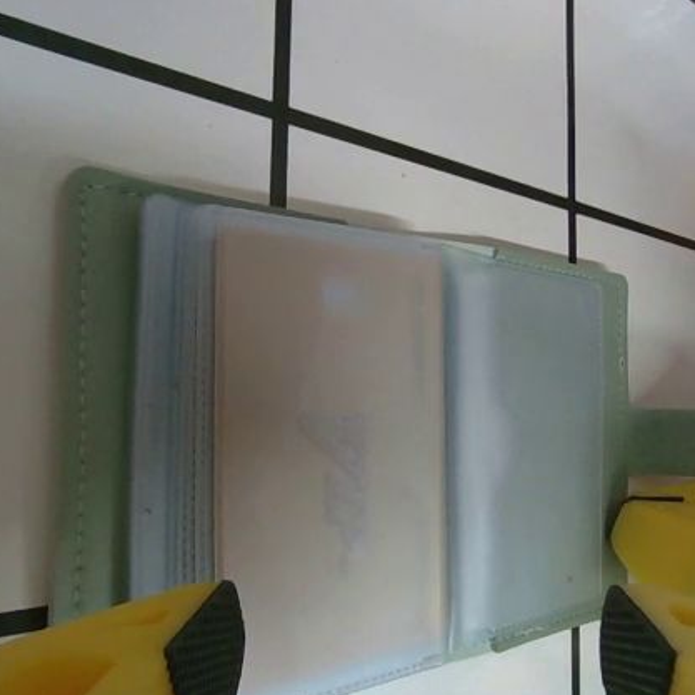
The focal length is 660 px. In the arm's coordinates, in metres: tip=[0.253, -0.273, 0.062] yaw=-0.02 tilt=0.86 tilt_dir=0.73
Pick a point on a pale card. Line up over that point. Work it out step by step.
Pale card: at (324, 454)
Where the gripper would land: (275, 566)
Error right in the image ≈ 0.010 m
Error up in the image ≈ 0.021 m
Image right, in the arm's axes = (cos(yaw), sin(yaw)) = (cos(-0.02), sin(-0.02)) = (1.000, -0.020)
Image up, in the arm's axes = (-sin(yaw), cos(yaw)) = (0.020, 1.000)
Move = error right · image right + error up · image up = 0.010 · (1.000, -0.020) + 0.021 · (0.020, 1.000) = (0.010, 0.021) m
Goal = tip + move = (0.253, -0.273) + (0.010, 0.021) = (0.263, -0.252) m
Length of the move = √(0.010² + 0.021²) = 0.023 m
Lined up already (within 0.02 m)? 0.023 ≥ 0.02, so no
